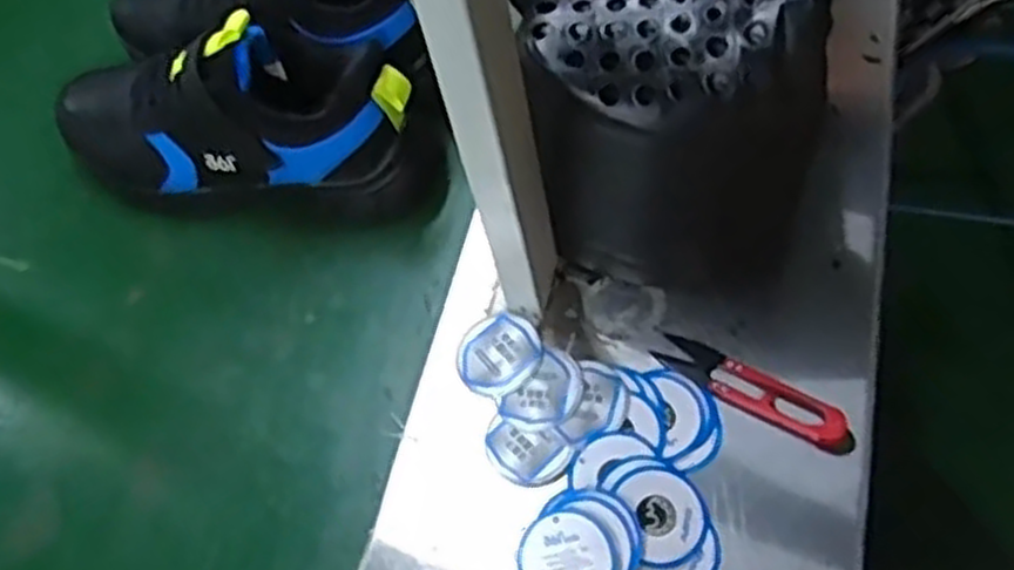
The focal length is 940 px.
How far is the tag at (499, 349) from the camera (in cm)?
52.4
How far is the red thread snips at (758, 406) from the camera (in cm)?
48.6
